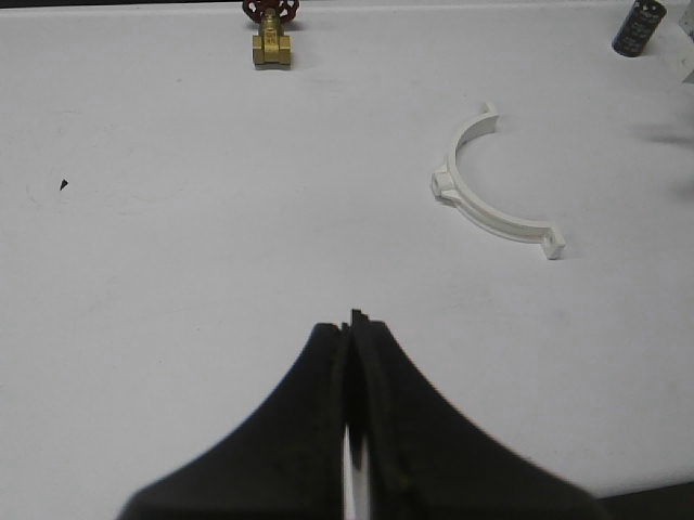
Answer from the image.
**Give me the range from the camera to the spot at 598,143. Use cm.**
46.5 cm

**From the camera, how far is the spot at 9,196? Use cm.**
39.6 cm

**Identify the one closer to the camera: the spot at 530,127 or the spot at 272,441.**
the spot at 272,441

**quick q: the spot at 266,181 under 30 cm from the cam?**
no

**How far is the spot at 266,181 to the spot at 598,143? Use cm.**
28.8 cm

